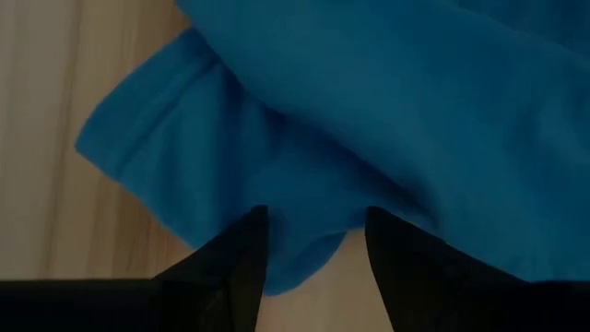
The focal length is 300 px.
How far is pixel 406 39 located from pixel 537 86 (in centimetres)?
6.5

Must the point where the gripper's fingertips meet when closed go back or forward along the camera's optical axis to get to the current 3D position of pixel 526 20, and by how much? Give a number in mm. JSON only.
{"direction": "forward", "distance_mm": 30}

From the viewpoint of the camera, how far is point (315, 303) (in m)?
0.137

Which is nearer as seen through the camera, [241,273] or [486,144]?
[241,273]

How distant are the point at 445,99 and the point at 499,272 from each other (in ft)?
0.254

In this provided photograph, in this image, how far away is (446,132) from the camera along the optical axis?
4.60 inches

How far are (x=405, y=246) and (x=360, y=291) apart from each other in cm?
7.4

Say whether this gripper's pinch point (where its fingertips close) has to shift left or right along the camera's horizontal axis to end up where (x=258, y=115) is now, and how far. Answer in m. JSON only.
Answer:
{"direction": "left", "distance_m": 0.025}

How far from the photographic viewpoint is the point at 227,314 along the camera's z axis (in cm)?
5.9

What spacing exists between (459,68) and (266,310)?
0.436 feet

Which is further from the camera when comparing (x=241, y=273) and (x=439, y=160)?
(x=439, y=160)

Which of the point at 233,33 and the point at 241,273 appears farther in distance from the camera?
the point at 233,33

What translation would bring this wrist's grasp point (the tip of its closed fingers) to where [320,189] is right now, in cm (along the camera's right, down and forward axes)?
(-0.1, -1.1, 0.9)

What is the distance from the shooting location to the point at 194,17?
0.329 ft

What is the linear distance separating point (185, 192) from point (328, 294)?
80 mm

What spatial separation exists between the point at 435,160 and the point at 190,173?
0.092 metres

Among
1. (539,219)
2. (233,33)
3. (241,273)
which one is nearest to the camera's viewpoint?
(241,273)

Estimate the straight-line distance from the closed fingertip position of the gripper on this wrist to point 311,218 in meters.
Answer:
0.009

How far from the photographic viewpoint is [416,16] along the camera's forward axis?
0.117 meters

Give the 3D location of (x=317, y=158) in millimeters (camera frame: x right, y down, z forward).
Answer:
(8, -5, 119)

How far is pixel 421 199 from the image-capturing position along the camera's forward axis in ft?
0.377

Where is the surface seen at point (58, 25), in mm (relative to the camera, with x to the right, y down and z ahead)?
(-98, -59, 121)

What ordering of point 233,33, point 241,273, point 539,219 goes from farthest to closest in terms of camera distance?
1. point 539,219
2. point 233,33
3. point 241,273

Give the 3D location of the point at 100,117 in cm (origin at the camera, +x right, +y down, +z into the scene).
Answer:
(-7.1, -1.9, 10.7)

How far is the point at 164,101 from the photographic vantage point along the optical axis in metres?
0.109

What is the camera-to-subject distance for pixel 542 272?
0.438 ft

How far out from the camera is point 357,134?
0.107m
